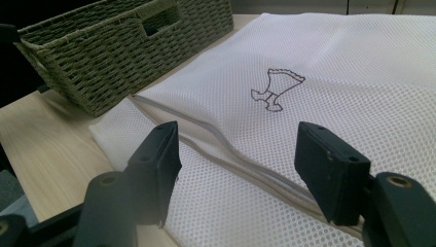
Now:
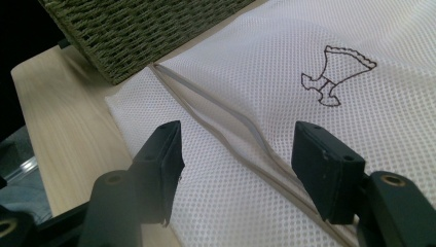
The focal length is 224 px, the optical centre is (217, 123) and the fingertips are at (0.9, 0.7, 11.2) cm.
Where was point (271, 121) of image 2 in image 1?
[230, 126]
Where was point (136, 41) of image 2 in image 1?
[115, 78]
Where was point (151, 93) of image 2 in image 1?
[130, 118]
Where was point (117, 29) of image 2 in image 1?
[98, 69]
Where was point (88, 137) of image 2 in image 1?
[74, 161]
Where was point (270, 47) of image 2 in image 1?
[225, 72]
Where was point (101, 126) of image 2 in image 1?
[85, 151]
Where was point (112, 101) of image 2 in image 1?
[96, 128]
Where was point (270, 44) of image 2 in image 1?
[225, 70]
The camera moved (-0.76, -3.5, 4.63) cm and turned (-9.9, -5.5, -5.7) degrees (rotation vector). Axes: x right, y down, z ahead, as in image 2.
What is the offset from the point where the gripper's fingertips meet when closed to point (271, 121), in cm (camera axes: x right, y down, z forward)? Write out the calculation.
Same point in image 1: (230, 126)
Lens distortion: small
Without the rotation = (230, 126) rotated by (9.9, 5.5, 5.7) degrees = (254, 89)
Parallax in y = 89 - 121 = -32 px
Pixels from centre = 89 - 123 = -34 px
Depth = (focal length * move down - pixels from centre * move ahead) / parallax = (224 * (-3.5) - (-34) * 4.63) / (-32) = (-784 - (-157.42)) / (-32) = -626.58 / (-32) = 19.6 cm
Right of the camera = (x - centre x) * depth / focal length = (271 - 217) * 19.6 / 224 = 4.7 cm
Down from the camera = (y - centre y) * depth / focal length = (121 - 123) * 19.6 / 224 = -0.2 cm
From the fingertips = (right, down, depth) - fingertips = (4.7, -0.2, 19.6) - (0.9, 0.7, 11.2) = (3.8, -0.9, 8.4) cm
Would the fingertips close on that exact spot? no
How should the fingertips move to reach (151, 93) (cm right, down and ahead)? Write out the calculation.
Same point in image 1: (130, 118)
Lens distortion: small
Without the rotation = (130, 118) rotated by (9.9, 5.5, 5.7) degrees = (155, 72)
Parallax in y = 72 - 93 = -21 px
Pixels from centre = 72 - 123 = -51 px
Depth = (focal length * move down - pixels from centre * move ahead) / parallax = (224 * (-3.5) - (-51) * 4.63) / (-21) = (-784 - (-236.13)) / (-21) = -547.87 / (-21) = 26.1 cm
Right of the camera = (x - centre x) * depth / focal length = (151 - 217) * 26.1 / 224 = -7.7 cm
Down from the camera = (y - centre y) * depth / focal length = (93 - 123) * 26.1 / 224 = -3.5 cm
From the fingertips = (right, down, depth) - fingertips = (-7.7, -3.5, 26.1) - (0.9, 0.7, 11.2) = (-8.6, -4.2, 14.9) cm
Would the fingertips close on that exact spot? no
